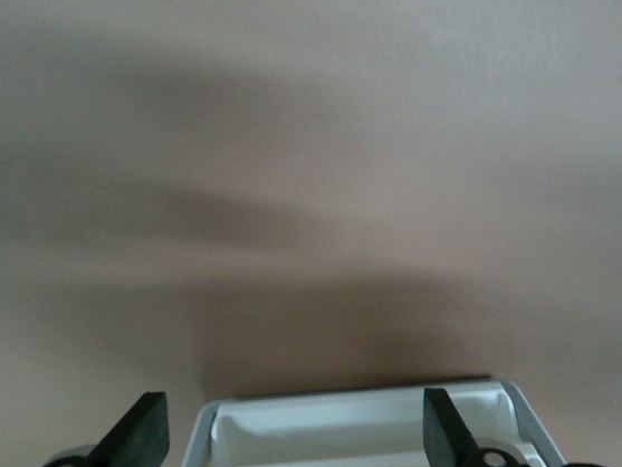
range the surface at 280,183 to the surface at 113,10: 6 in
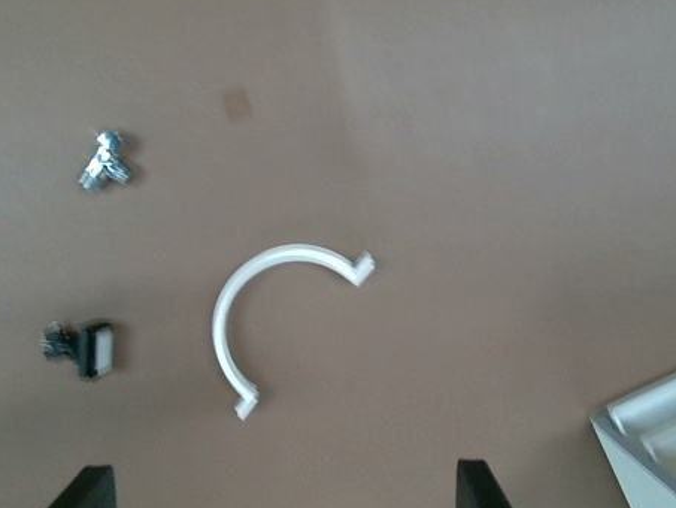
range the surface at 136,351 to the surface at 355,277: 9 in
